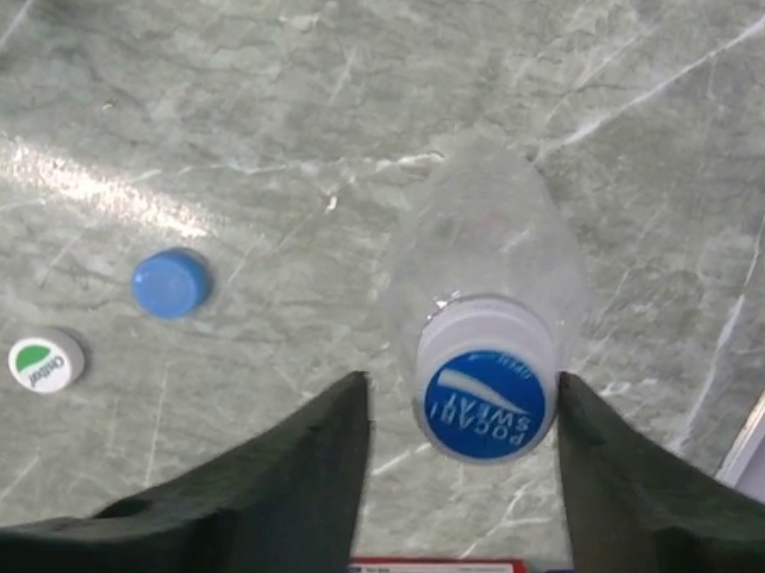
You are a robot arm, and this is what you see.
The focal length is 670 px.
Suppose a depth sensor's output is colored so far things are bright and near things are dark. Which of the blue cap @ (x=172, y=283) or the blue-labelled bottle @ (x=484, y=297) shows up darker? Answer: the blue-labelled bottle
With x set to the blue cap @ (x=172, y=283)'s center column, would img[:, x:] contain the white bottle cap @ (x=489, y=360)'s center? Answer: yes
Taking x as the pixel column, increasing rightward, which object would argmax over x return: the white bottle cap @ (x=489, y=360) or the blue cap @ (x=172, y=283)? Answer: the white bottle cap
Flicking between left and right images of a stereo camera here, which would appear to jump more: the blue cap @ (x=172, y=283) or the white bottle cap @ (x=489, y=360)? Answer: the white bottle cap
